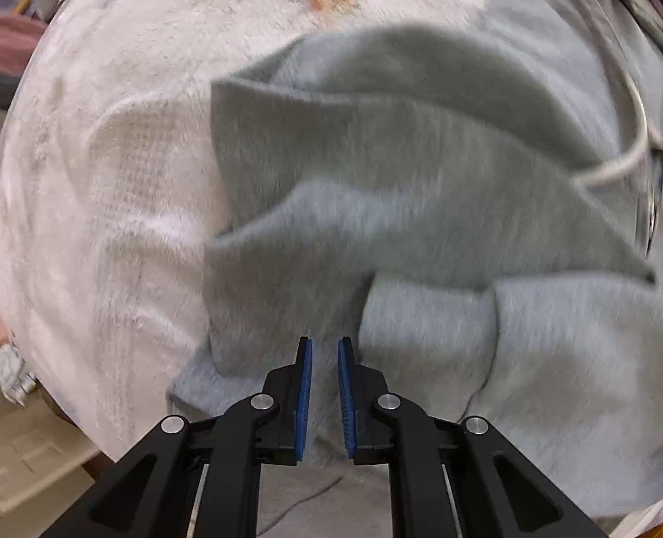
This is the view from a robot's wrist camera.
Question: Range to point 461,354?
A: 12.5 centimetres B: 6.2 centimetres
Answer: A

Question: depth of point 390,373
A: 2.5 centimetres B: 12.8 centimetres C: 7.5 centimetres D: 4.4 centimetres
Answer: B

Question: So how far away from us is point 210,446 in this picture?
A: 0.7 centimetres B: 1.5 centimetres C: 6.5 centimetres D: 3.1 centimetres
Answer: C

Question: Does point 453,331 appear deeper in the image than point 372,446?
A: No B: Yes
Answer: B

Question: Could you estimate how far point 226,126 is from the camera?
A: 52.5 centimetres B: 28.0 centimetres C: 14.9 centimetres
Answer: C

